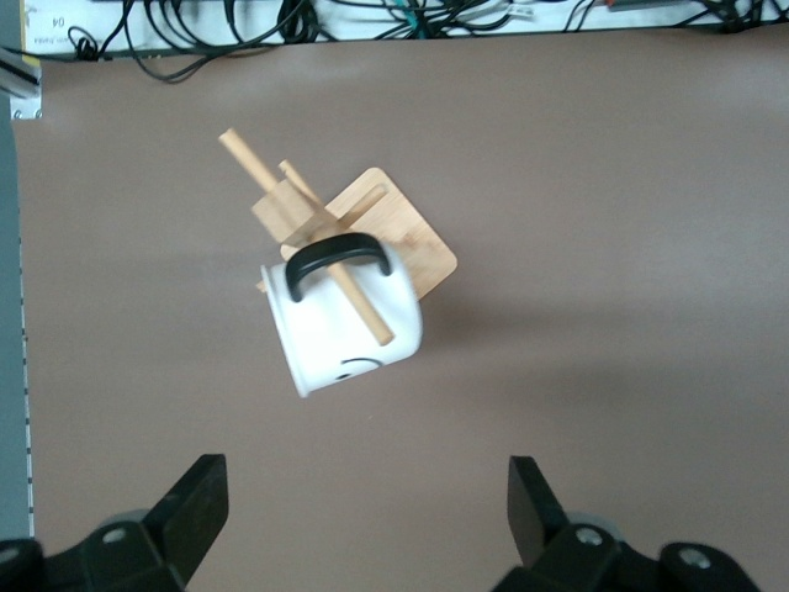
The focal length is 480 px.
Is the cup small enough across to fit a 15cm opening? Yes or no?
yes
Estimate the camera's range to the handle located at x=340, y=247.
26.9cm
